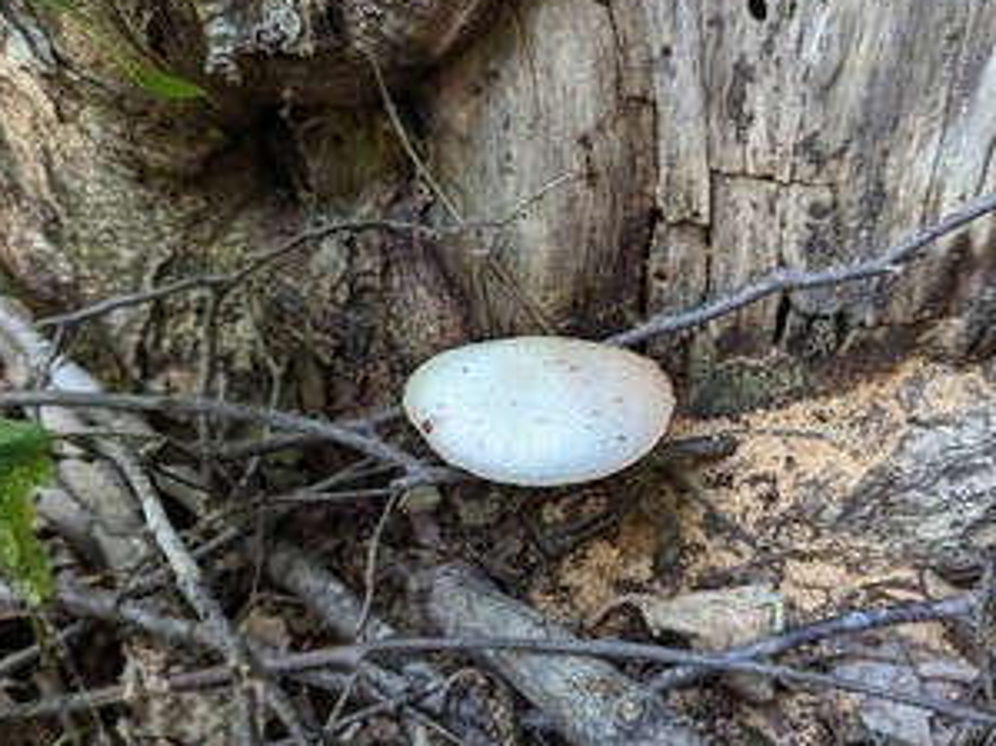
(1) How far away from the viewer does the egg-shaped mushroom cap at pixel (541, 407) sit? No need to be exact. Reply in plain English.
Solution: Looking through the camera, the egg-shaped mushroom cap at pixel (541, 407) is about 52 centimetres away.
(2) I'd like to know the distance between the egg-shaped mushroom cap at pixel (541, 407) and pixel (694, 587). No need to be exact. Reply in plain English.
Solution: The egg-shaped mushroom cap at pixel (541, 407) and pixel (694, 587) are 9 centimetres apart.
(3) how far away is pixel (701, 417) from the camera in this shot
No need to be exact. Reply in plain English.
Solution: Seen from the camera, pixel (701, 417) lies at a depth of 58 centimetres.
(4) checking depth order, pixel (787, 164) or pixel (91, 241) nearer the camera? Reply in plain English.
Solution: Comparing pixel (787, 164) with pixel (91, 241), the nearer to the camera is pixel (787, 164).
